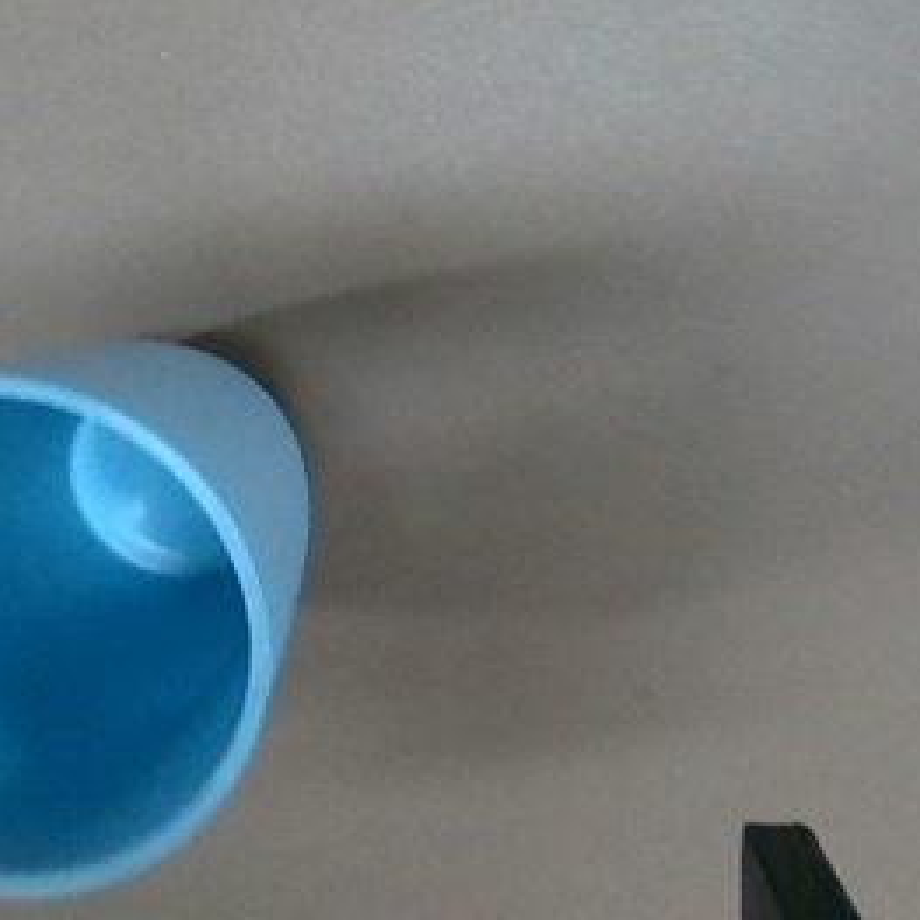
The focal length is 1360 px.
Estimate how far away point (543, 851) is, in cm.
31.2
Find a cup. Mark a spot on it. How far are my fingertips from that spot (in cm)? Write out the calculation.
Where the fingertips would meet: pixel (360, 858), depth ≈ 16.4 cm
Cup: pixel (26, 578), depth ≈ 28.0 cm
Forward = object depth - fingertip depth = 28.0 - 16.4 = 11.6 cm
Right of the fingertips ≈ -7.7 cm
Down from the fingertips ≈ -1.6 cm
Total distance = sqrt(forward^2 + right^2 + down^2) = sqrt(11.6^2 + (-7.7)^2 + (-1.6)^2) = 14.0 cm
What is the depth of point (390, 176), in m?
0.290
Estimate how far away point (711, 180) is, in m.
0.287
